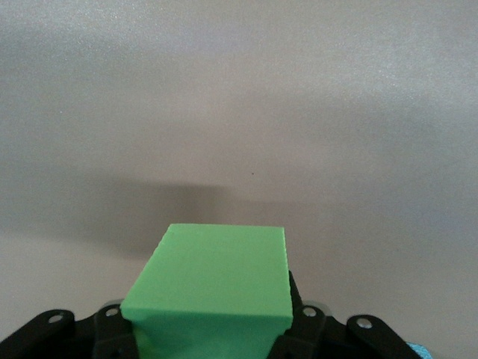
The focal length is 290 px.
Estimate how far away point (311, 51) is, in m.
0.18
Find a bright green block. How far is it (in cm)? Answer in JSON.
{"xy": [210, 297], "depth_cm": 10.3}
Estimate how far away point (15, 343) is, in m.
0.09
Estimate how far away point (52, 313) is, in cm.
10.8
